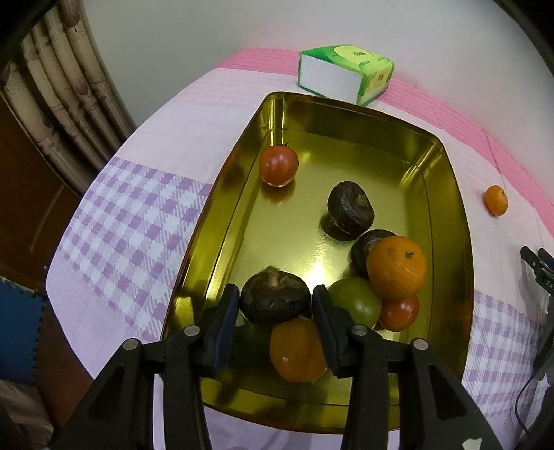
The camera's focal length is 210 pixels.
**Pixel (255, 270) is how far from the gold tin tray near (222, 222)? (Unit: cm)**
4.1 centimeters

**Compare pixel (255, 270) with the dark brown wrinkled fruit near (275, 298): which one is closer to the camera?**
the dark brown wrinkled fruit near (275, 298)

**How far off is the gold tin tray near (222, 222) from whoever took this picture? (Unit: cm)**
14.2 centimeters

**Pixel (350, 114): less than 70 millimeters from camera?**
no

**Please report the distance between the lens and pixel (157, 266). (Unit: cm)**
14.9 centimeters

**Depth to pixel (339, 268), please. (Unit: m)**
0.147 meters

